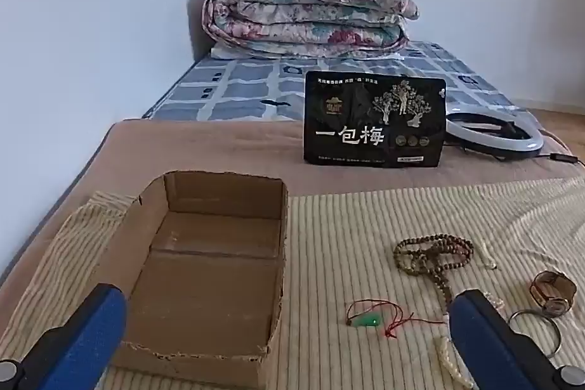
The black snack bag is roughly 14.9 cm across.
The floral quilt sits 124.3 cm from the camera.
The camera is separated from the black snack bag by 61.5 cm.
